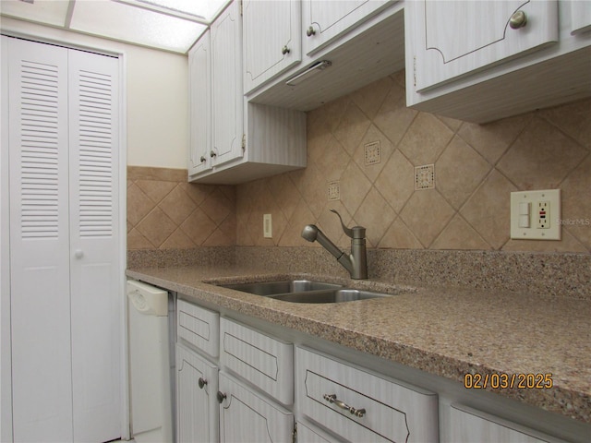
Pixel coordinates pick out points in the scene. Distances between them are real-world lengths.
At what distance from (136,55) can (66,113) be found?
0.51 m

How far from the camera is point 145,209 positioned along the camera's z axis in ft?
7.62

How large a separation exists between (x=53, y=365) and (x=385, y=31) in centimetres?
211

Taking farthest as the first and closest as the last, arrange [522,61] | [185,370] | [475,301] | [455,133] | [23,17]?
[23,17] > [185,370] > [455,133] > [475,301] > [522,61]

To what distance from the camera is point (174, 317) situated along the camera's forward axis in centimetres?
168

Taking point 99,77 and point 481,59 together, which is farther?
point 99,77

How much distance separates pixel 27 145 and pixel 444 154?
1.92 m

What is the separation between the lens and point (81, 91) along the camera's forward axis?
2.15 metres

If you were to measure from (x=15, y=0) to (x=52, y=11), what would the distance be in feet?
0.48

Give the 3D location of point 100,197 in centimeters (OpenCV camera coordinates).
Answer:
(-104, -13, 219)

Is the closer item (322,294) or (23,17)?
(322,294)

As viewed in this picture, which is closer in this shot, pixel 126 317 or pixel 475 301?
pixel 475 301

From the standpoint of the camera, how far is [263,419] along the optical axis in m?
1.03

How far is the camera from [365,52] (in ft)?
4.30

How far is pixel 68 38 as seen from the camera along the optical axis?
6.95 feet

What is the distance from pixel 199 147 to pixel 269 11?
0.90 m

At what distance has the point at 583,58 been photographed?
0.77 meters

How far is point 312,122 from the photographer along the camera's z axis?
1.94m

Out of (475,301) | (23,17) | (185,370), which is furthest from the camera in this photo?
(23,17)

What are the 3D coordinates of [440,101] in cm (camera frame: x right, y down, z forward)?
(35, -29, 100)

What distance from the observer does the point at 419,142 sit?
140 cm

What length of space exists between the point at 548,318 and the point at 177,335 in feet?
4.33

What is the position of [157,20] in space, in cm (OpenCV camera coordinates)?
(-69, -101, 207)
